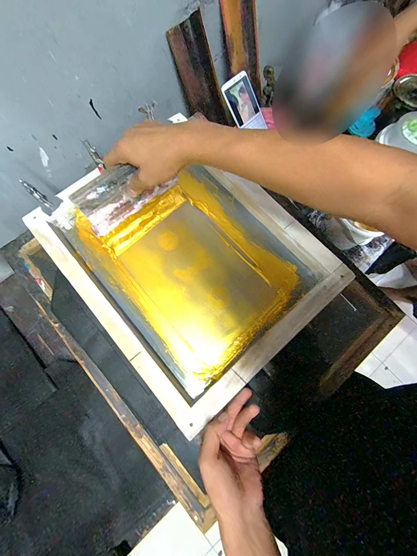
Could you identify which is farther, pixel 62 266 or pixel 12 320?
pixel 12 320

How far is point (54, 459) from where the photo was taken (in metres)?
0.521

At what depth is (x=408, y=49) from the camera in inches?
22.80

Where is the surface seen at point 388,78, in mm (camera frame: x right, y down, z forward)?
(459, -511, 631)

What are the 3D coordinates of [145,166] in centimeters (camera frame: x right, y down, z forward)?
(-8.2, -14.5, 32.0)

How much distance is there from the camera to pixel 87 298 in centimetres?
39.4

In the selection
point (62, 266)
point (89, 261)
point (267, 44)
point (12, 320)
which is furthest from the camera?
point (267, 44)

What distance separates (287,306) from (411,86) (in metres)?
0.636

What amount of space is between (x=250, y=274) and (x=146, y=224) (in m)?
0.216

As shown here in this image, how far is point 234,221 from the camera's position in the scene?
0.472 m

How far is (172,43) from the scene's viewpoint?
489 millimetres

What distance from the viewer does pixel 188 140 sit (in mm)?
295

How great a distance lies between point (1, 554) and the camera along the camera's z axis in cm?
48.2

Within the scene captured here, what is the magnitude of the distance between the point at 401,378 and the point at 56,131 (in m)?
1.700

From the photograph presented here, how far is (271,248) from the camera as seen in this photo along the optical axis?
45.4 centimetres

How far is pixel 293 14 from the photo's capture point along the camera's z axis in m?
0.693

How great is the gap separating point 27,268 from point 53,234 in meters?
0.097

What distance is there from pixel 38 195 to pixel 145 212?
0.611ft

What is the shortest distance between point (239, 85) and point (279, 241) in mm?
371

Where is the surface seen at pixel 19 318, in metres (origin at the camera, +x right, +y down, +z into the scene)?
(-0.463, 0.100, 0.606)

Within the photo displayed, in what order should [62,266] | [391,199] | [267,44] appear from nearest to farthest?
[391,199], [62,266], [267,44]
